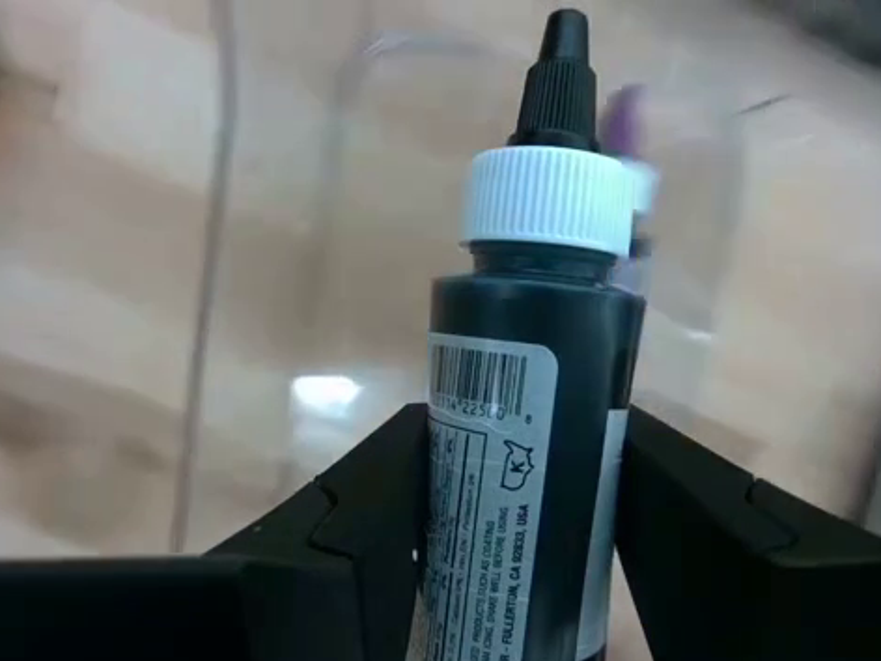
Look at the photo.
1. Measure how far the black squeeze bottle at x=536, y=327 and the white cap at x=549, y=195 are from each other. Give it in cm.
Approximately 1.8 cm.
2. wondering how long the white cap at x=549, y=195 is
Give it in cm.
2.5 cm end to end.
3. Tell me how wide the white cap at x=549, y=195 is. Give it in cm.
1.3 cm
